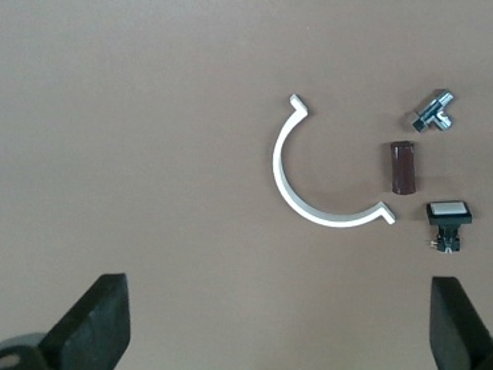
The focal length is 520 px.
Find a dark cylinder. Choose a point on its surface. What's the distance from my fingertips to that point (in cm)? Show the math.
Where the fingertips would meet: pixel (279, 306), depth ≈ 16.4 cm
Dark cylinder: pixel (400, 149), depth ≈ 61.1 cm
Ahead = object depth − fingertip depth = 61.1 − 16.4 = 44.7 cm
Right of the fingertips ≈ 11.6 cm
Down from the fingertips ≈ -1.8 cm
Total distance = √(ahead² + right² + down²) = √(44.7² + 11.6² + (-1.8)²) = 46.2 cm
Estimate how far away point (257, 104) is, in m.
0.64
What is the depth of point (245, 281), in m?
0.69
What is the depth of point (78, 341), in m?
0.12
